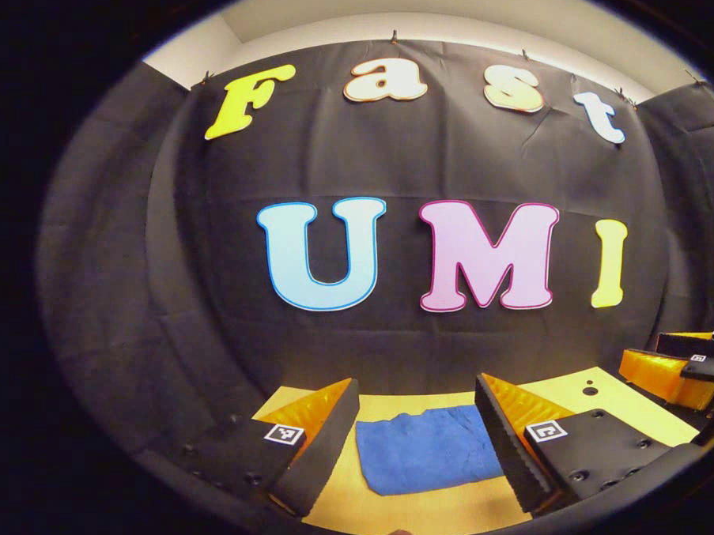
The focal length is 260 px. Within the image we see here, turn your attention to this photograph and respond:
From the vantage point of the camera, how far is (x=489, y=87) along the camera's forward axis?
1.307ft

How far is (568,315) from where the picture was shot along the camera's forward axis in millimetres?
467

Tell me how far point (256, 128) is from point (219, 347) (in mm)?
642

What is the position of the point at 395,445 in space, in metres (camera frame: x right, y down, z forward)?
(0.063, 0.485, 0.463)

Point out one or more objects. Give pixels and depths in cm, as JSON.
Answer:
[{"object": "blue garment", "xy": [429, 450], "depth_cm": 42.2}]

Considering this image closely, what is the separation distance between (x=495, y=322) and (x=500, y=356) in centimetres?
11.1

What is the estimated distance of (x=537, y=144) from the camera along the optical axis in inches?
15.94

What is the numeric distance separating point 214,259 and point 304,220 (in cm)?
25.2

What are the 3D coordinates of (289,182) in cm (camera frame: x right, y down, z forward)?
(-14.8, -19.7, 48.6)

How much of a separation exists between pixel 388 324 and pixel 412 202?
298mm

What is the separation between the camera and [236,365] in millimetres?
610

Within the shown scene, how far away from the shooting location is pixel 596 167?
381mm

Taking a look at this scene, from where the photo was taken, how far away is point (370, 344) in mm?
551

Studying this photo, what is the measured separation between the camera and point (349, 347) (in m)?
0.557

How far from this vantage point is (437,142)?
436mm
